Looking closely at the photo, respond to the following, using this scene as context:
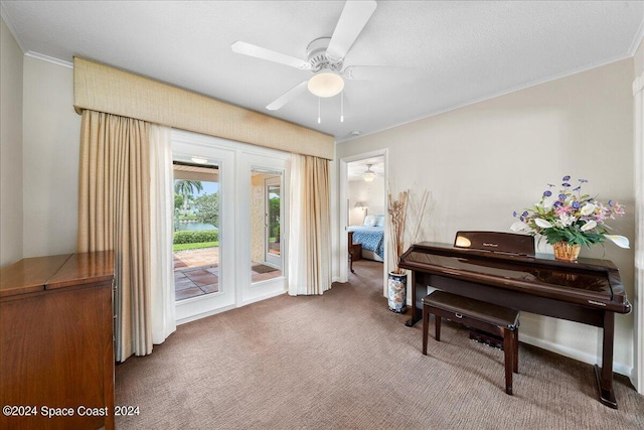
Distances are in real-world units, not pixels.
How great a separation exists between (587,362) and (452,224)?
1.56 meters

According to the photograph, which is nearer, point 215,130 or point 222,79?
point 222,79

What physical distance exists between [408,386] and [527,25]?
2.60m

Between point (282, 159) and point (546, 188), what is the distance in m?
3.03

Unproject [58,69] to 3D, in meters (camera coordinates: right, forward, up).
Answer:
(-2.15, 1.95, 1.18)

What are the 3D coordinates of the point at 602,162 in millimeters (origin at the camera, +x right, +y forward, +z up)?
(2294, 1952, 428)

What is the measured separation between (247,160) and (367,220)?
4.92 metres

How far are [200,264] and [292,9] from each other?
2736 mm

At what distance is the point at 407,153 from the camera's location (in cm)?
324

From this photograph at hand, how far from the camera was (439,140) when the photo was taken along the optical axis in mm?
2932

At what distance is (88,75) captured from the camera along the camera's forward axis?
192 cm

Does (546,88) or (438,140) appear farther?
(438,140)

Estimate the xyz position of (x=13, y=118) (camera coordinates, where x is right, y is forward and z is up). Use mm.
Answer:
(-2143, 1657, 671)

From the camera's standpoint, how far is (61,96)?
6.44ft

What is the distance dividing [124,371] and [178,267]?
3.48ft

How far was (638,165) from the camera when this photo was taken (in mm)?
1722

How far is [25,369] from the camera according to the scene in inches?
44.5

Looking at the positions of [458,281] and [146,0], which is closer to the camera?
[146,0]

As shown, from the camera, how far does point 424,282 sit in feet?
9.11

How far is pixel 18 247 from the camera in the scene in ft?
5.68

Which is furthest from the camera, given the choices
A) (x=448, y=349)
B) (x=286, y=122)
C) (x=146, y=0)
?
(x=286, y=122)

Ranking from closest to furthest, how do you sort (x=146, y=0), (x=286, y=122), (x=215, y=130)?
(x=146, y=0) → (x=215, y=130) → (x=286, y=122)

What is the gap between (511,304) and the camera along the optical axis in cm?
204
